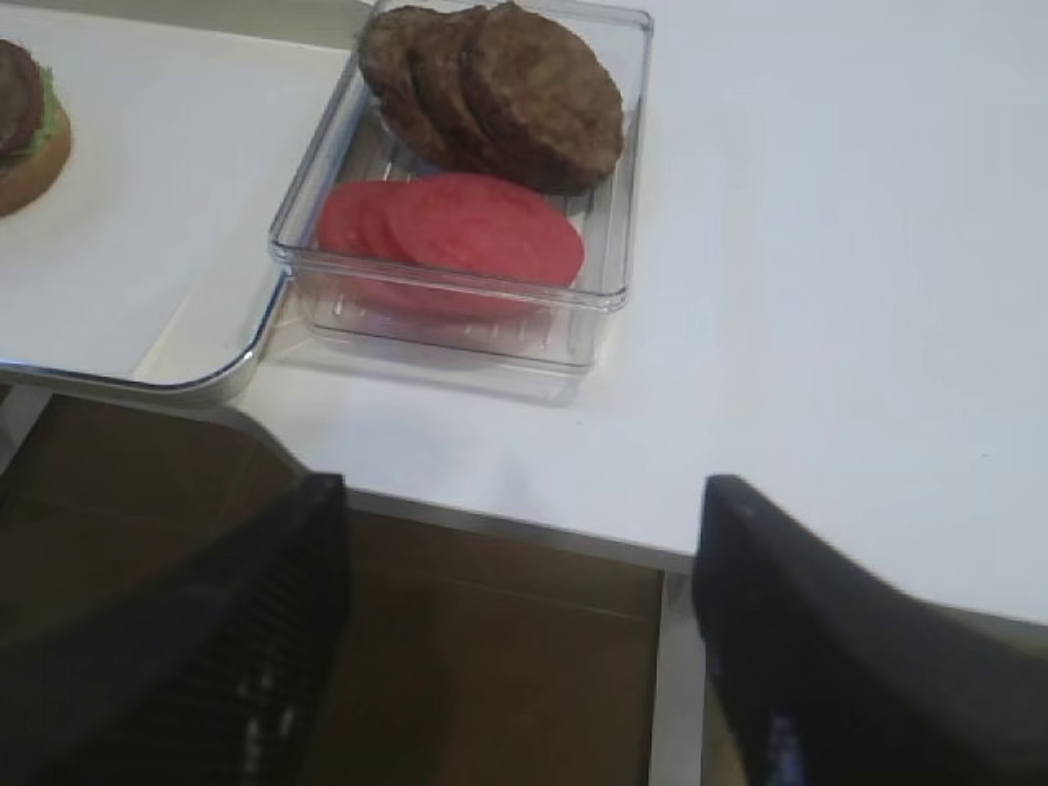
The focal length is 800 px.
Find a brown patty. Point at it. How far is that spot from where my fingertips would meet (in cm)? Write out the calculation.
Where the fingertips would meet: pixel (525, 532), depth ≈ 12.2 cm
Brown patty: pixel (541, 90), depth ≈ 36.5 cm
Ahead = object depth − fingertip depth = 36.5 − 12.2 = 24.3 cm
Right of the fingertips ≈ 0.6 cm
Down from the fingertips ≈ -15.1 cm
Straight-line distance = √(ahead² + right² + down²) = √(24.3² + 0.6² + (-15.1)²) = 28.6 cm
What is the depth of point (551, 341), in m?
0.331
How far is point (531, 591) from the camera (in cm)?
105.4
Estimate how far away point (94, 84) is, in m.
0.407
